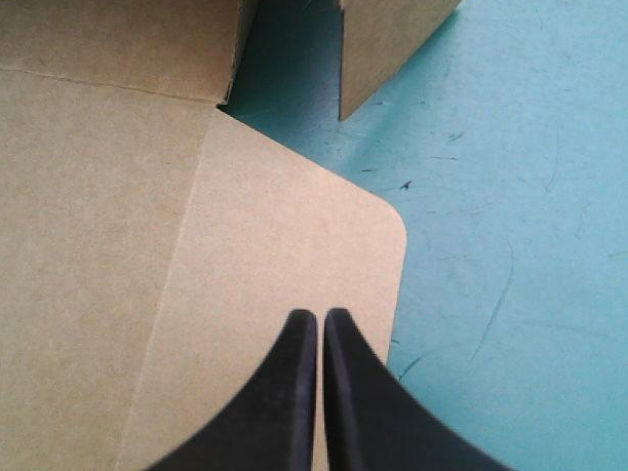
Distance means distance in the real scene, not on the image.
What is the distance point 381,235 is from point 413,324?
0.041m

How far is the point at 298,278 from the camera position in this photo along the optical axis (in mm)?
222

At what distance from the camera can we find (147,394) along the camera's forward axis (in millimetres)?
213

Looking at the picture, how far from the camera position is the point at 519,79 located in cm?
24.0

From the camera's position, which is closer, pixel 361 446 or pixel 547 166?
pixel 361 446

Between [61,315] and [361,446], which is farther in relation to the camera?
[61,315]

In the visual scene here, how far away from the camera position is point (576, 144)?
0.763 feet

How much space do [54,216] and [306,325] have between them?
16.8cm

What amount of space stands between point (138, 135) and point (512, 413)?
0.203 m

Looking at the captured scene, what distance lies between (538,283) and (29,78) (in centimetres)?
25.3

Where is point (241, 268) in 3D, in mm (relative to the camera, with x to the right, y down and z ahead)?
(-32, 14, 224)

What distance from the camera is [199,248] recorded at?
0.226 m

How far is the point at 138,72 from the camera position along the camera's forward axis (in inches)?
9.57

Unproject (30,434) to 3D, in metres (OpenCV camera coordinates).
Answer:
(-0.115, 0.081, 0.211)

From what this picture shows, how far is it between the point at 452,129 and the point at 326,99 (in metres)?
0.061

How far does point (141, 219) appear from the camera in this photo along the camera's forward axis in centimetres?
22.8

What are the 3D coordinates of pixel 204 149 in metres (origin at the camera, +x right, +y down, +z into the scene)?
(-0.051, -0.040, 0.236)

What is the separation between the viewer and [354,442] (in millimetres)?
69

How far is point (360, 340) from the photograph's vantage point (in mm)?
103

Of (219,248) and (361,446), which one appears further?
(219,248)

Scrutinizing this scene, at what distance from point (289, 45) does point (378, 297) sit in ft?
0.428
